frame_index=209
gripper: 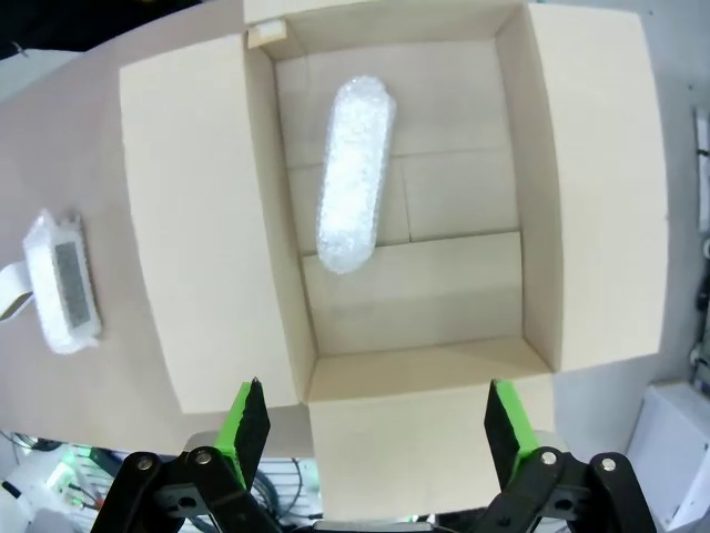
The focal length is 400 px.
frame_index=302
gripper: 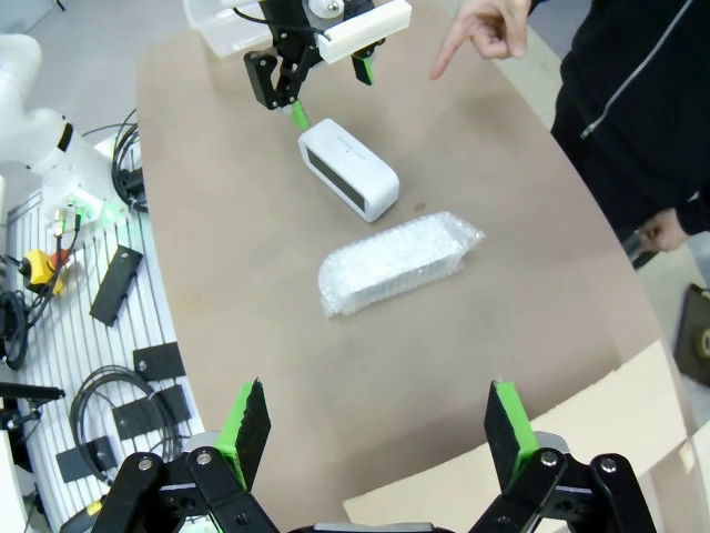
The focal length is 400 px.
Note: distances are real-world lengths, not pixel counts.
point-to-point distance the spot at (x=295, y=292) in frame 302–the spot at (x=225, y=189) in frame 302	19 centimetres
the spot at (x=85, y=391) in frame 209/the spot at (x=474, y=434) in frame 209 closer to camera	the spot at (x=474, y=434) in frame 209
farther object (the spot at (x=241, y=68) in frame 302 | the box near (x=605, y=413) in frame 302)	the spot at (x=241, y=68) in frame 302
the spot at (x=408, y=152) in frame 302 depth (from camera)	54 centimetres
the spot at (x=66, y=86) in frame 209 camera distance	41 centimetres
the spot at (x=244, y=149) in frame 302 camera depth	56 centimetres
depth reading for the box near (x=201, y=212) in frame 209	32 centimetres
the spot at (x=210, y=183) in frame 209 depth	32 centimetres
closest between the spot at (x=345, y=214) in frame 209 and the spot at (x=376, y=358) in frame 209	the spot at (x=345, y=214) in frame 209
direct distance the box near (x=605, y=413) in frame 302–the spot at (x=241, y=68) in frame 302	72 centimetres
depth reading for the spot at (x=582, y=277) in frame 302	46 centimetres
